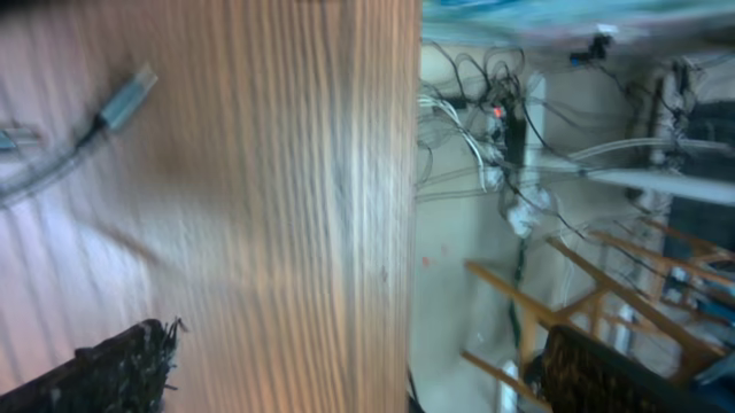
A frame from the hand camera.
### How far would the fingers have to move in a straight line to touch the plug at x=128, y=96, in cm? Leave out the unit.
14.1

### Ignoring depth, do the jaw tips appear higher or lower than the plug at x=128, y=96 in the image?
lower

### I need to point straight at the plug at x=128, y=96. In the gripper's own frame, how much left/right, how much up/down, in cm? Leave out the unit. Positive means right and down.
(-9.9, -4.8)

